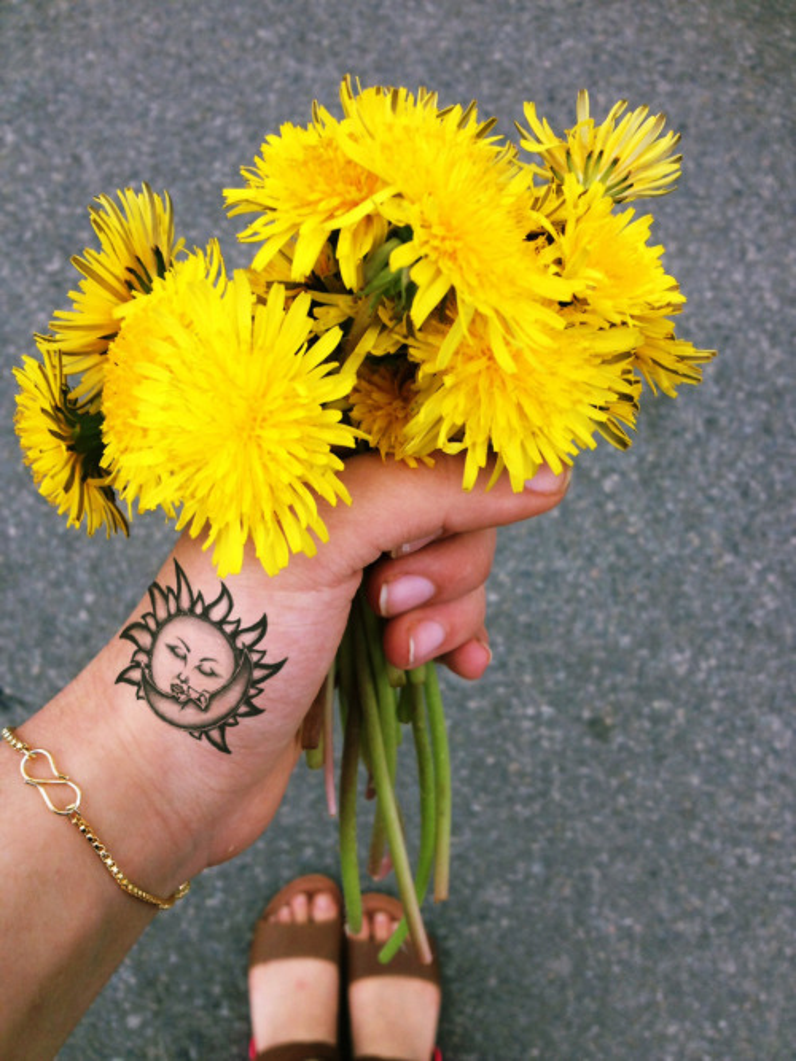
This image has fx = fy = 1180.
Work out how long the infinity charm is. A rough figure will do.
16mm
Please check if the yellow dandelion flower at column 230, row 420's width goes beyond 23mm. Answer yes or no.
yes
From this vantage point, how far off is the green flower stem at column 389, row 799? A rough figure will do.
266mm
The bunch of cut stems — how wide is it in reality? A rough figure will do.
28mm
